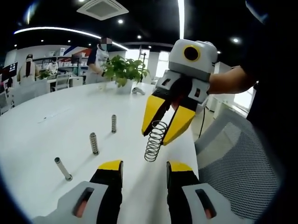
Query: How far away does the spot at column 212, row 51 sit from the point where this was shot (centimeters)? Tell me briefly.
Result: It's roughly 11.5cm from the lens.
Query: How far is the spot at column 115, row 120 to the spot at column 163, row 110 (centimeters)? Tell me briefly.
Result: 19.8cm or so.
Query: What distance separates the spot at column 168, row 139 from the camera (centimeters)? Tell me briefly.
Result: Maybe 8.9cm.
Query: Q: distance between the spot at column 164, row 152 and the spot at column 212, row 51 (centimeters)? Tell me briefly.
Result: Somewhere around 25.6cm.
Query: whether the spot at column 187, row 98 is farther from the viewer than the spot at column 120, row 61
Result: No
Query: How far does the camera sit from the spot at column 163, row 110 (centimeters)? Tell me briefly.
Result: The camera is 12.1cm from the spot at column 163, row 110.
